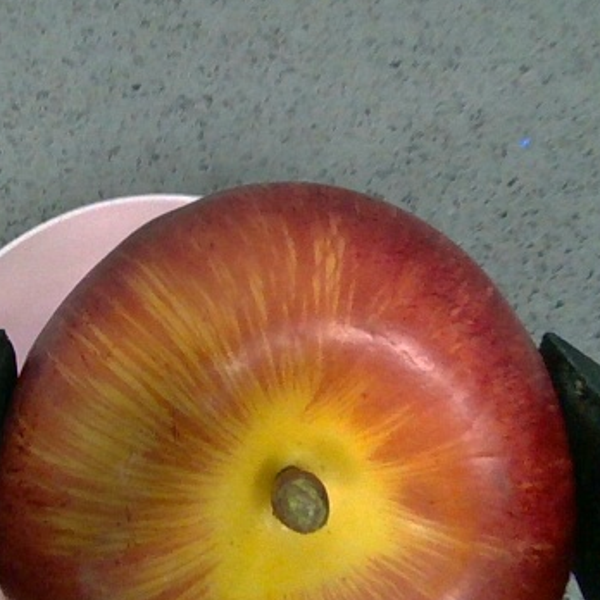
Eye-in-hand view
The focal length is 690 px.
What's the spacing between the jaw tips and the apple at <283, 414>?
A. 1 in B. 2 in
A. 1 in
